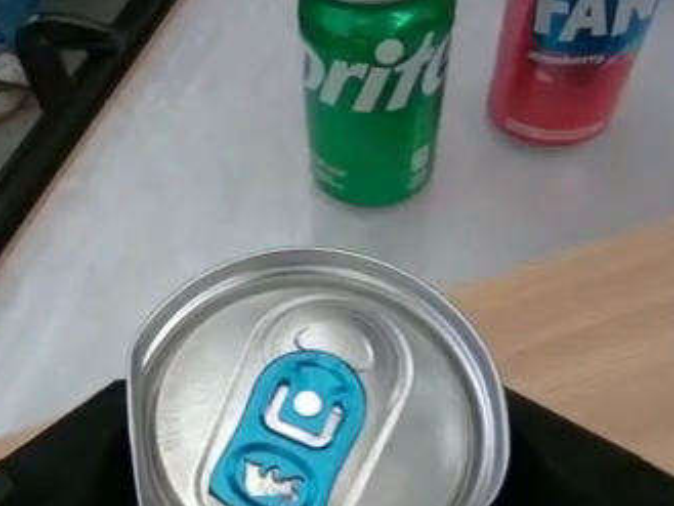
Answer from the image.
Are the camera and the spot at (x=580, y=144) separated by more than 30 centimeters? Return a boolean.
Answer: True
dist the spot at (x=509, y=320) to the spot at (x=472, y=486)?
Answer: 18.7 centimeters.
What's the distance from my viewpoint to the spot at (x=472, y=486)?
Answer: 8.7 centimeters.
Depth estimate for the spot at (x=568, y=7), please.
Answer: 31.9 centimeters.
